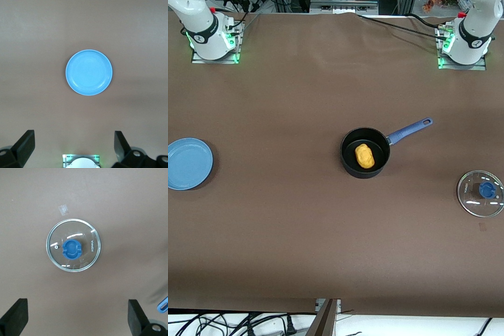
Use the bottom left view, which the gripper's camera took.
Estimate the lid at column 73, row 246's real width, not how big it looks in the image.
Just about 17.2 centimeters.
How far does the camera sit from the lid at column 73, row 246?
It's about 49.5 centimeters away.
